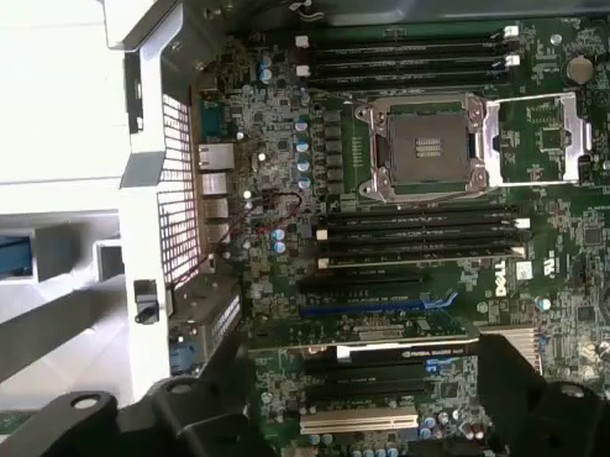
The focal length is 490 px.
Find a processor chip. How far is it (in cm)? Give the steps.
Pixel: (430, 147)
Edges: (389, 150), (468, 147)
Span in the image = √((468 - 389)² + (150 - 147)²) = 79 px
Real span ≈ 5.8 cm
Depth = focal length × real span / span in the image = 490 × 5.8 / 79 = 36.0 cm
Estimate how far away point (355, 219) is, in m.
0.35
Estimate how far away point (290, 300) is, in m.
0.36
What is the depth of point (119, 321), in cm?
37.8
